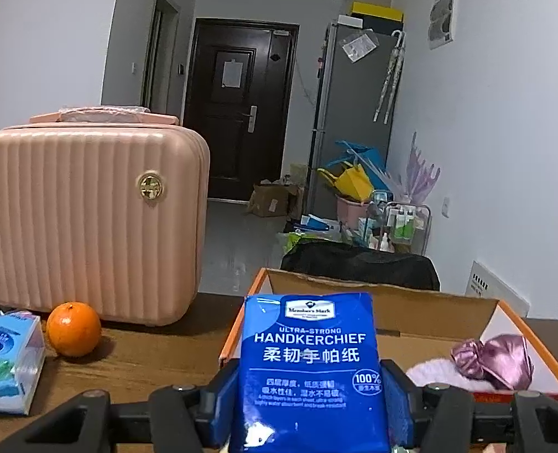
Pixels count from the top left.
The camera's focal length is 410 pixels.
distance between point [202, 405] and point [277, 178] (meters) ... 4.79
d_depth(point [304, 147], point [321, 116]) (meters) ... 1.84
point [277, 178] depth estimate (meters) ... 4.86
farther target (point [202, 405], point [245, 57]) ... point [245, 57]
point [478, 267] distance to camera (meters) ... 1.45
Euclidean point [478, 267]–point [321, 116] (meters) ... 1.81
